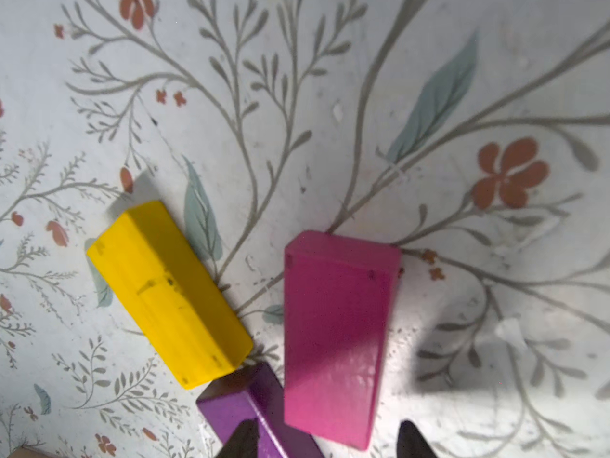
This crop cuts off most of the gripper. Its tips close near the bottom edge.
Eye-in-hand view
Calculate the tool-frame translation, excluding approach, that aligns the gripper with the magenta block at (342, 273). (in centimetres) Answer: 0.2 centimetres right, then 4.8 centimetres up
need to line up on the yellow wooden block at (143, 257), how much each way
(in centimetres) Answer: 6.0 centimetres left, then 4.1 centimetres up
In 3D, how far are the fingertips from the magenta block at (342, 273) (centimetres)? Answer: 4.9 centimetres
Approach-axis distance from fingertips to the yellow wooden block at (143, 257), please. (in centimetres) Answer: 2.9 centimetres
